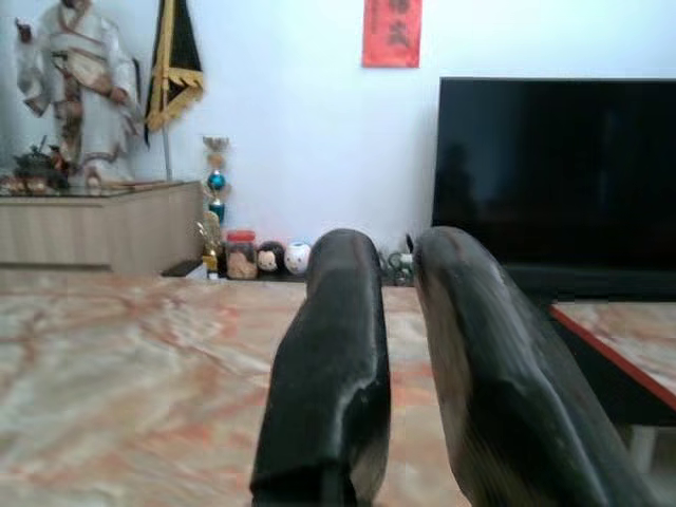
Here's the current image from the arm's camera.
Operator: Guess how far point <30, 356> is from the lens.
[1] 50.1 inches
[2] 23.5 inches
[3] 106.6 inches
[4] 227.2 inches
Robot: [2]
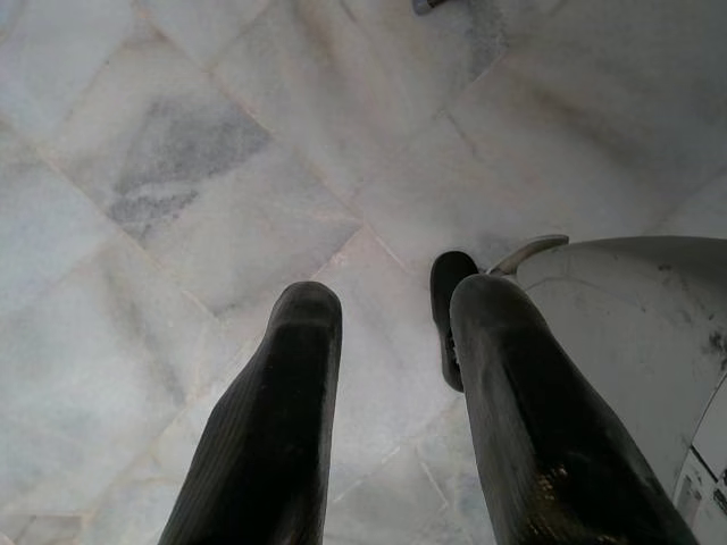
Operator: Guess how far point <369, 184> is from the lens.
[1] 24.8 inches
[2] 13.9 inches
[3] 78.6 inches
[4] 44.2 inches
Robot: [1]
